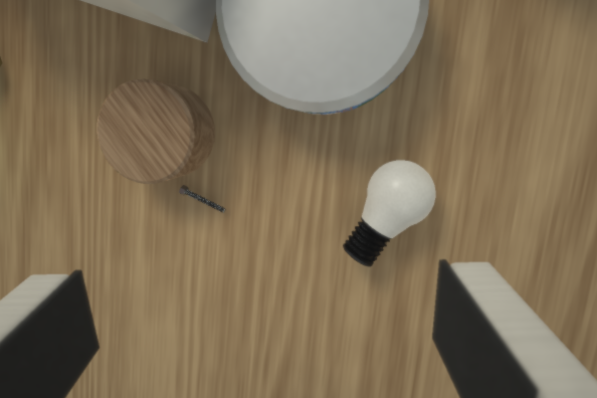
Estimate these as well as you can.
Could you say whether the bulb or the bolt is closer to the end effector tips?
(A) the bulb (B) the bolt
(A)

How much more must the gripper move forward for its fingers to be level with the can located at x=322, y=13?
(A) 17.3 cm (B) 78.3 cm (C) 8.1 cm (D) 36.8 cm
(C)

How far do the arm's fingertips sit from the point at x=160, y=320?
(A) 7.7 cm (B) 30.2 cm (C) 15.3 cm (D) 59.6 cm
(C)

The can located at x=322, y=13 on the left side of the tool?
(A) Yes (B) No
(B)

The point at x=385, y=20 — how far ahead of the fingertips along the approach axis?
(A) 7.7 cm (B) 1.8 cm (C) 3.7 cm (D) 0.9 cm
(A)

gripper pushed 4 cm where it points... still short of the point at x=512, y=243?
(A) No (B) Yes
(B)

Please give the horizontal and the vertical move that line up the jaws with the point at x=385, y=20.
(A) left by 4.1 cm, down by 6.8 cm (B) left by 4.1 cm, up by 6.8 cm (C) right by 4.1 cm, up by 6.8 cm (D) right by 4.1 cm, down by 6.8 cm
(C)

